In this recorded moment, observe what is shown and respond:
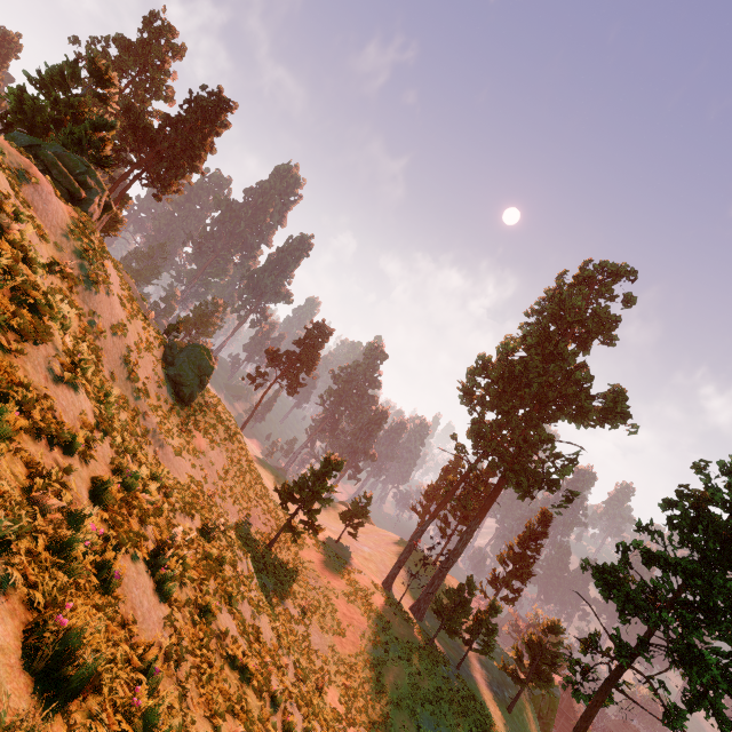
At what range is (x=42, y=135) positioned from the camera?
78.2 feet

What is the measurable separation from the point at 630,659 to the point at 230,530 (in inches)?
834

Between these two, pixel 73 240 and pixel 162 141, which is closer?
pixel 73 240

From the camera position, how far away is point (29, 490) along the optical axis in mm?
4230

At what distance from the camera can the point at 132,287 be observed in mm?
24859

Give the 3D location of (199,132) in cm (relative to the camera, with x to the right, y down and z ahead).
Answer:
(-1890, -2656, 4156)

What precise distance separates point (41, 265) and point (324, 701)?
22.2 metres

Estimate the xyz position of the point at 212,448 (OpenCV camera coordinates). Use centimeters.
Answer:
(-1054, 568, 2508)

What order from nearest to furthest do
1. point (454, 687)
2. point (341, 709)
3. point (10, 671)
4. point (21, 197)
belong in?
point (10, 671) → point (21, 197) → point (341, 709) → point (454, 687)

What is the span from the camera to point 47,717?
7.71 feet

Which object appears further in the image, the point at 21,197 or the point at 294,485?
the point at 294,485

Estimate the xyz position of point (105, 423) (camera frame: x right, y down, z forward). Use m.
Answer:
(-5.25, 1.16, 7.38)

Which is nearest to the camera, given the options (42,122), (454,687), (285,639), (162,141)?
(285,639)

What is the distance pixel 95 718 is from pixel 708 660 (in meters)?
21.9

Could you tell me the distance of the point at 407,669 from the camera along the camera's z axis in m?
25.1

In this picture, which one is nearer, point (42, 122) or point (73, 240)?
point (73, 240)

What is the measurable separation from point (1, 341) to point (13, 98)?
91.9 ft

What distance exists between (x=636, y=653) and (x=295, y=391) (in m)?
50.6

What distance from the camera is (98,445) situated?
6.88m

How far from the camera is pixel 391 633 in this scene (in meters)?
27.2

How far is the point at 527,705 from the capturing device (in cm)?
3662

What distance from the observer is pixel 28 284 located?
6.08 m

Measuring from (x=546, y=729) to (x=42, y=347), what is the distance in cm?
5616
